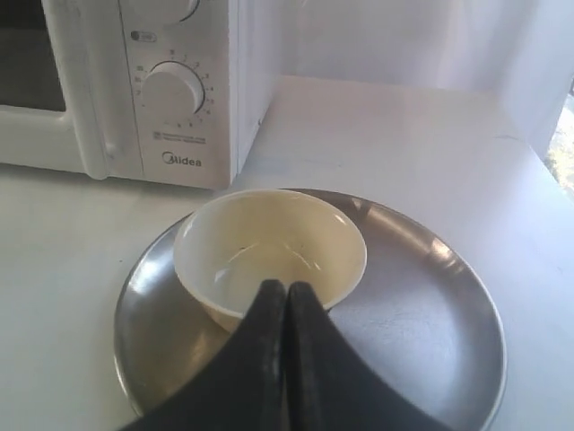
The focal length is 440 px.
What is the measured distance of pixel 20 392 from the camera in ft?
0.877

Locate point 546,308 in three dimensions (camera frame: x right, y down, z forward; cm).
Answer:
(20.0, 8.5, 34.2)

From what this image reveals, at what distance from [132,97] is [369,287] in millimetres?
247

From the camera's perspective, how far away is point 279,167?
0.496 metres

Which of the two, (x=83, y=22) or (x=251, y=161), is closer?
(x=83, y=22)

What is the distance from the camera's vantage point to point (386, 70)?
79.2 centimetres

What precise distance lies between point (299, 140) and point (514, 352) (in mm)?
335

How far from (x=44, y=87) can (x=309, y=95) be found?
1.257 feet

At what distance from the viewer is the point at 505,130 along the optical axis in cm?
60.5

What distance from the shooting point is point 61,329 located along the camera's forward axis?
305mm

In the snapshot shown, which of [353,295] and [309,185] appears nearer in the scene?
[353,295]

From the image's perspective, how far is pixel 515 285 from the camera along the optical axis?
0.360 m

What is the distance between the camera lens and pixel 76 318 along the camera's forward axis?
12.31 inches

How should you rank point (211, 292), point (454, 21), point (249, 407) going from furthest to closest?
1. point (454, 21)
2. point (211, 292)
3. point (249, 407)

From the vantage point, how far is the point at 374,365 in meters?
0.286

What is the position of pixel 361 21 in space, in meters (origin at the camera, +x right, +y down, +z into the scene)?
(0.128, -0.296, 0.749)

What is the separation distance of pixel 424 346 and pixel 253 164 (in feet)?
0.902

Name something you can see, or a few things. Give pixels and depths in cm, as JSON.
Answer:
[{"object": "silver tray", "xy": [421, 313], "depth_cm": 32.1}, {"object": "cream bowl", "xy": [269, 251], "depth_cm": 34.8}]
